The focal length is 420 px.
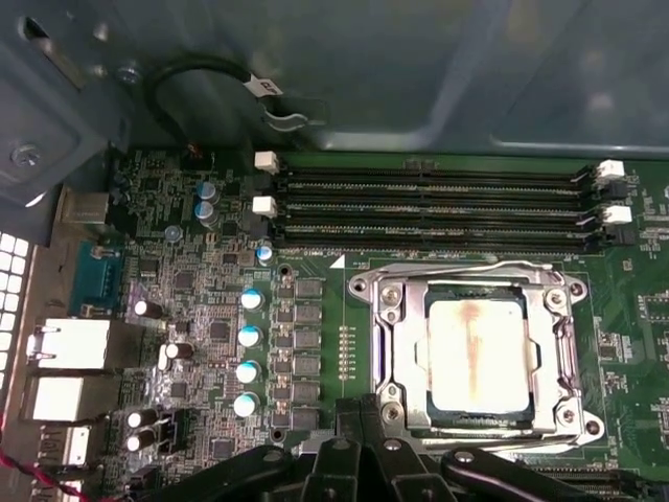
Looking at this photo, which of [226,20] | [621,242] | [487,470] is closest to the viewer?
[487,470]

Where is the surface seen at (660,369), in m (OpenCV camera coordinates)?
(0.137, 0.048, 0.171)

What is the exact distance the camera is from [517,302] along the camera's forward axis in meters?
0.172

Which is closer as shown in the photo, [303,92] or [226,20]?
[226,20]

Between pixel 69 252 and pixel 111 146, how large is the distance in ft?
0.179

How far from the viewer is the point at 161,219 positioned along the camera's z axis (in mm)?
183

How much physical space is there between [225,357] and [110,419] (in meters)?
0.050

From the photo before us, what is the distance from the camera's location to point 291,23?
0.124 meters

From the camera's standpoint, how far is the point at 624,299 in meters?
0.178

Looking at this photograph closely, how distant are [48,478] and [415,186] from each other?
0.169 metres

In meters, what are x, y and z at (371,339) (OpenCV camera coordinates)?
(0.016, 0.034, 0.169)

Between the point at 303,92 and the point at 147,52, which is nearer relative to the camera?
the point at 147,52

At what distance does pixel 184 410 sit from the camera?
0.539 ft

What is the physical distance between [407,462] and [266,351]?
0.283ft

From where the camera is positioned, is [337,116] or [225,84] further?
[337,116]

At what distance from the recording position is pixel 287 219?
0.179 meters

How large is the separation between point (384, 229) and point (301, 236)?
0.119 ft

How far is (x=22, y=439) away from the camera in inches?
5.43

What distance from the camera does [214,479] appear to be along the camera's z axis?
0.091 m

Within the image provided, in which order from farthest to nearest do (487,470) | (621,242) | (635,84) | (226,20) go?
1. (621,242)
2. (635,84)
3. (226,20)
4. (487,470)

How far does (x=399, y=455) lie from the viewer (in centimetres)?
10.1

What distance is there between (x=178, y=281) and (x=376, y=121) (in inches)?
4.29

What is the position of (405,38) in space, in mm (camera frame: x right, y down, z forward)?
(23, -68, 129)
